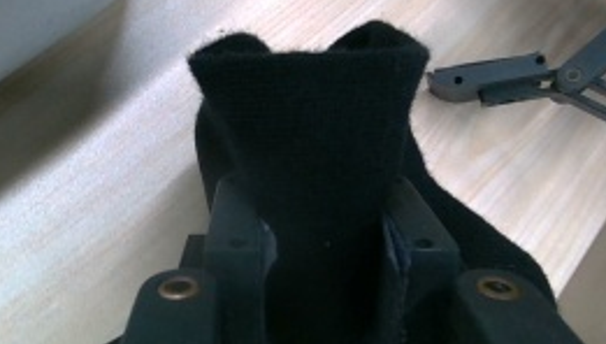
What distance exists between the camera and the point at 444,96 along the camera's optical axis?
206 millimetres

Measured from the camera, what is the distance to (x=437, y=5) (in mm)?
221

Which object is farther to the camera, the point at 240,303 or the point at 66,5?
the point at 66,5

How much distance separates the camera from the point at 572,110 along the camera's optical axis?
24.7 cm

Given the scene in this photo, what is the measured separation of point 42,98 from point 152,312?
109 millimetres

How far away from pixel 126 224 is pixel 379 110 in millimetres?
103

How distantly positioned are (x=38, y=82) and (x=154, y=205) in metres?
0.051

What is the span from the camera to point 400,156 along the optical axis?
8.5 cm

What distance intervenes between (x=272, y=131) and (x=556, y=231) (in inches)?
7.77

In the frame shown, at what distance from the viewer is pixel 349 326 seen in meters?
0.094

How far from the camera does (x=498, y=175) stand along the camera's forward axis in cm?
22.1

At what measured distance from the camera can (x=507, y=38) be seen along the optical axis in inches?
9.30

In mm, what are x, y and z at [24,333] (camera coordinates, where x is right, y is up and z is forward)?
(-78, -45, 134)

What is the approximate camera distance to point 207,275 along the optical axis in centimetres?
7.3

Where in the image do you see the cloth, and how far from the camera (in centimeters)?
(309, 117), 7.3 centimeters

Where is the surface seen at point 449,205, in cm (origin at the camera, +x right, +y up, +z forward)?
(3.0, -0.7, 10.8)

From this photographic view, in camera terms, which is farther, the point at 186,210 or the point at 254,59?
the point at 186,210

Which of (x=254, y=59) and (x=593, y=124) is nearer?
(x=254, y=59)
